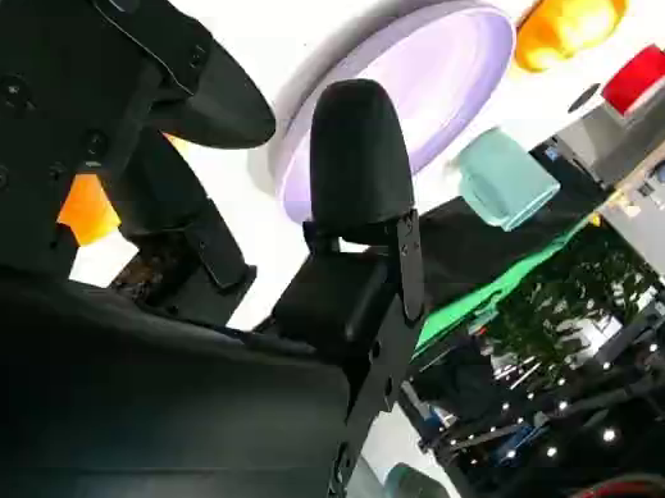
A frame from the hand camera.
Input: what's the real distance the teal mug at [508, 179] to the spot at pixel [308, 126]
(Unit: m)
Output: 0.321 metres
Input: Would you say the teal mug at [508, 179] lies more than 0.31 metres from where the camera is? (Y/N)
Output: Y
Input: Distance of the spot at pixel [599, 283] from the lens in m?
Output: 3.623 metres
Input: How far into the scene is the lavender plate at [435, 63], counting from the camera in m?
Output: 0.339 metres
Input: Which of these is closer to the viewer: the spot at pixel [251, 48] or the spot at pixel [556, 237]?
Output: The spot at pixel [251, 48]
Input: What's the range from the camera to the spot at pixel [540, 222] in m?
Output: 1.027 metres
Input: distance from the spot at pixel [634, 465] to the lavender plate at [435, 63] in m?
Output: 4.489 metres
